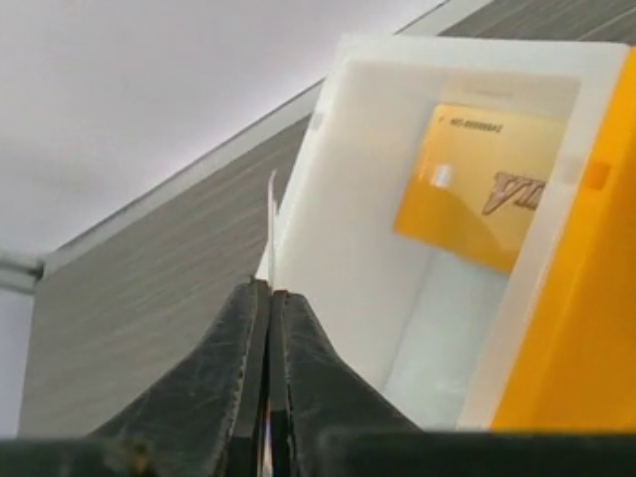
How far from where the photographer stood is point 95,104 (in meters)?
0.47

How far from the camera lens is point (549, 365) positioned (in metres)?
0.20

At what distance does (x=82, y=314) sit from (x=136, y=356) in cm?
10.3

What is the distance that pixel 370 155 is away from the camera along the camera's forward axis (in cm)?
30.1

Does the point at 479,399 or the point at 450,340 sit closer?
the point at 479,399

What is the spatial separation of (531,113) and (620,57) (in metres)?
0.06

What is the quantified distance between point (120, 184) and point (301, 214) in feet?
1.04

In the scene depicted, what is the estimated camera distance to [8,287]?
0.71m

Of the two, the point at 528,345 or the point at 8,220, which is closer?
the point at 528,345

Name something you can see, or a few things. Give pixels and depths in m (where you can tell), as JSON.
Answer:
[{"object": "thin pale card", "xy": [272, 238]}, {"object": "white bin", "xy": [361, 202], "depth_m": 0.305}, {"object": "orange bin", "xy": [633, 276], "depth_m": 0.208}, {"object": "orange card", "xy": [470, 193], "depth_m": 0.285}]

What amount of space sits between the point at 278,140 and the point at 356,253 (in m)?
0.16

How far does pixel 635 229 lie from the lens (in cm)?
20.3

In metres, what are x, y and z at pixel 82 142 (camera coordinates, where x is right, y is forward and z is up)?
(-0.158, 0.517, 0.065)

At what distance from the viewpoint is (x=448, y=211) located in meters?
0.29

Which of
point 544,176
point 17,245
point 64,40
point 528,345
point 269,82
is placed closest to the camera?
point 528,345

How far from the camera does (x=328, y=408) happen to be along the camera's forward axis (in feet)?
0.29

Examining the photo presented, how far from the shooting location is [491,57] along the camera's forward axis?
0.24 metres

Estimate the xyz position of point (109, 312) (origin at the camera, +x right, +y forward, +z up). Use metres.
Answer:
(-0.149, 0.553, -0.053)
